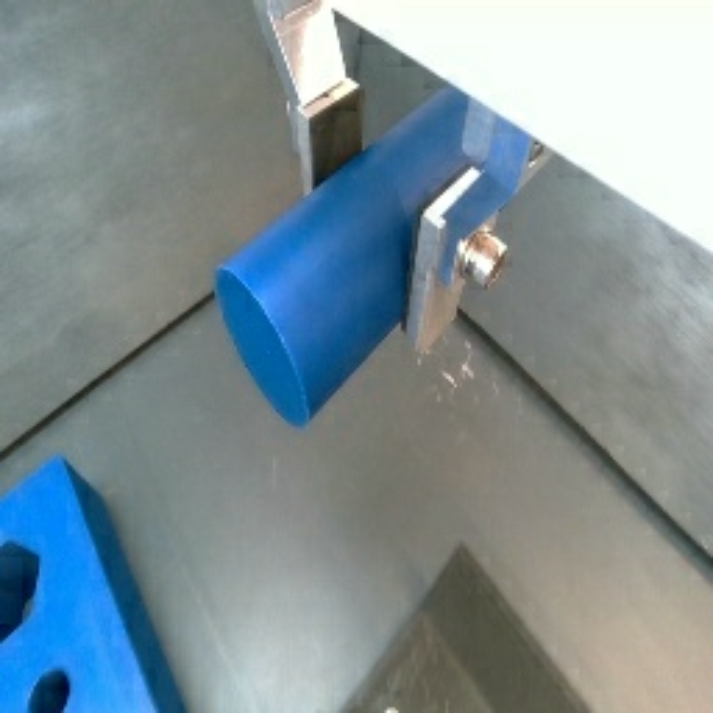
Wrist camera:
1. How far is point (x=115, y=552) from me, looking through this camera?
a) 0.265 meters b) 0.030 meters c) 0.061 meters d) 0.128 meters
a
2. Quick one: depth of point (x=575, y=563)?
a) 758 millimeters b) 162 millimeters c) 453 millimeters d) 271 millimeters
d
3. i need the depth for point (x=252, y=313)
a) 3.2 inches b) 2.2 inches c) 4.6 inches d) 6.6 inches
c
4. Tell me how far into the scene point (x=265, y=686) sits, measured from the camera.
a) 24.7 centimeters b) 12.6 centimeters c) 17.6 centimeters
a
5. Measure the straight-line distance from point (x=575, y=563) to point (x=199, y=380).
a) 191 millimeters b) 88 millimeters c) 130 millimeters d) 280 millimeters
d
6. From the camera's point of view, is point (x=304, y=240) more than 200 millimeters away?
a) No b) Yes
a
